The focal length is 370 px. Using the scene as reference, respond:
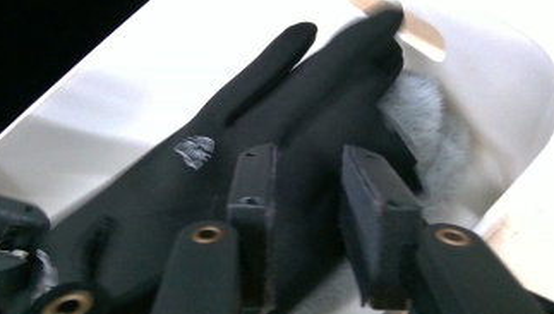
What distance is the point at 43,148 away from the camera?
0.230 metres

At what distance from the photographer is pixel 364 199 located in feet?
0.271

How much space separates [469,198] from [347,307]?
0.081 meters

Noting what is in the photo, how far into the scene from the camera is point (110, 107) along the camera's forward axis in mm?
237

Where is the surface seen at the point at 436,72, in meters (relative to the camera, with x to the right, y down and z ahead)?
(0.073, -0.038, 0.170)

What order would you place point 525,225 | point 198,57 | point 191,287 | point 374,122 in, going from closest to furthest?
1. point 191,287
2. point 374,122
3. point 525,225
4. point 198,57

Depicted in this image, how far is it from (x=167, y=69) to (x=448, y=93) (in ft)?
0.552

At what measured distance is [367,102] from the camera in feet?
0.522

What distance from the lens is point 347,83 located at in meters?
0.162

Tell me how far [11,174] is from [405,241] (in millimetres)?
246

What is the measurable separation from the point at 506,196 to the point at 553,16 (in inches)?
7.47

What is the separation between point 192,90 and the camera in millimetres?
261

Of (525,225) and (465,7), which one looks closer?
(465,7)

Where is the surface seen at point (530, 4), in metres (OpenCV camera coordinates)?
(0.155, -0.093, 0.226)

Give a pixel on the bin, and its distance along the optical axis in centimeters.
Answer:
(499, 52), 12.9 centimeters

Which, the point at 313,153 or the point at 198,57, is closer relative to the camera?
the point at 313,153

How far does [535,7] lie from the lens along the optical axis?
0.733 ft

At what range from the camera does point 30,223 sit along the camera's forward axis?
160 mm
